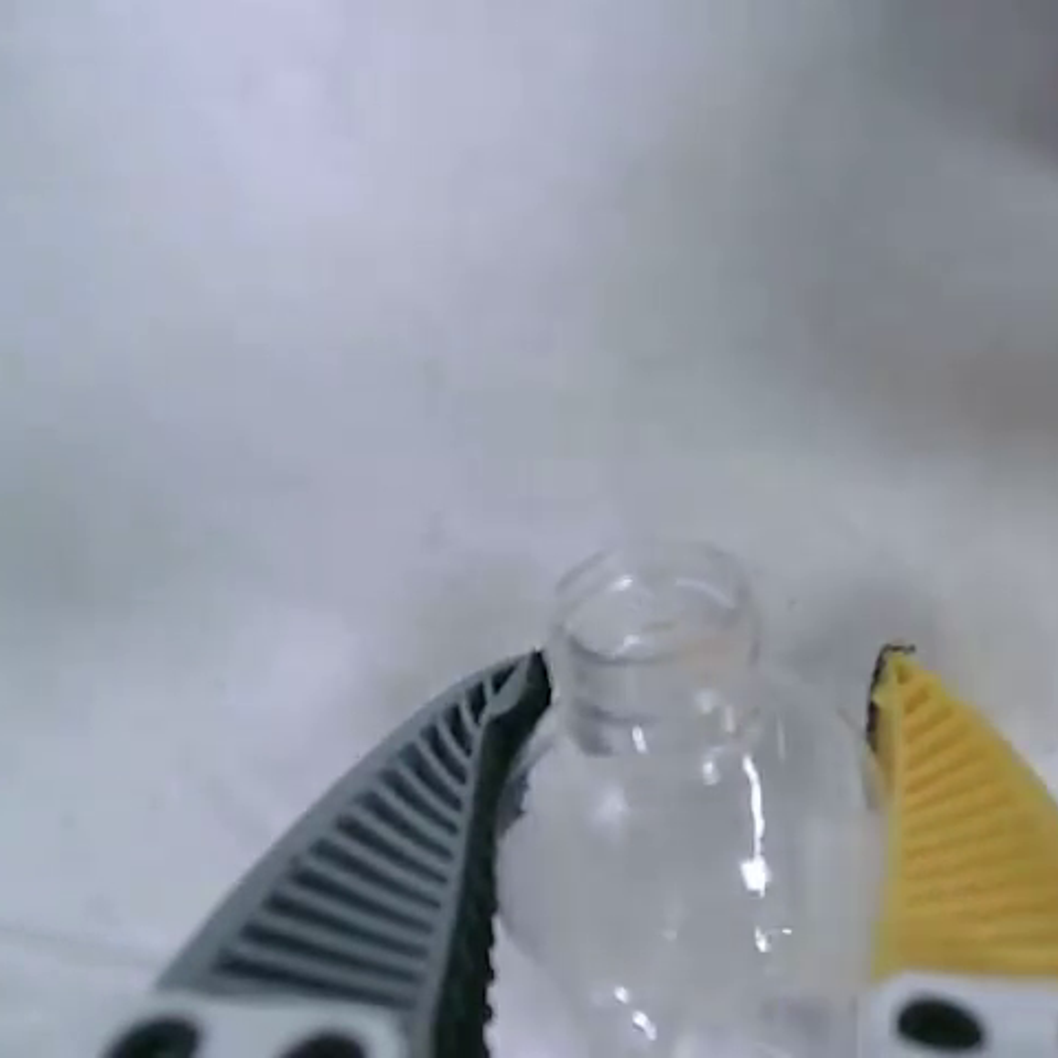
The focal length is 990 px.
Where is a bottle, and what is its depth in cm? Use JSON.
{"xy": [691, 827], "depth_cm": 13.2}
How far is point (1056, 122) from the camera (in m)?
0.121
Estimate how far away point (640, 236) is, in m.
0.126
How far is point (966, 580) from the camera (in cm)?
14.2
